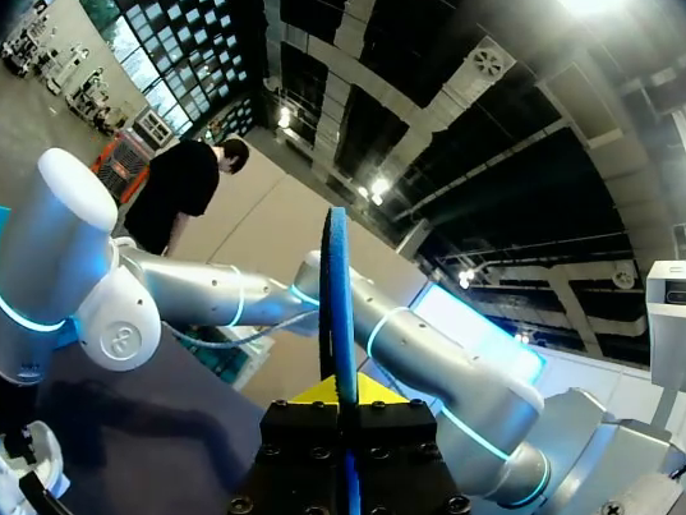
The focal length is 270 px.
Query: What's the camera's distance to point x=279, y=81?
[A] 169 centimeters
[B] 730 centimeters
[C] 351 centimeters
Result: B
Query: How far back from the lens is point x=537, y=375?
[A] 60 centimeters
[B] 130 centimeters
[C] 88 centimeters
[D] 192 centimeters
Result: B
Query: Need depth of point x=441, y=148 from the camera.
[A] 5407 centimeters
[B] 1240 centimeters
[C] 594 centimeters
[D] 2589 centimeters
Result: C
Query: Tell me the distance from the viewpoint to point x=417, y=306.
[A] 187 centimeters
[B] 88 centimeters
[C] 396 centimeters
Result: A
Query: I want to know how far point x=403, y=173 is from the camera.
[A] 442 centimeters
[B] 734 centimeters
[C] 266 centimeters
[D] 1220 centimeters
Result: B
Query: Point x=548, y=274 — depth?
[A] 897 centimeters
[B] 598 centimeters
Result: B
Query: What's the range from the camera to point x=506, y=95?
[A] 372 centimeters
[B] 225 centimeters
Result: A
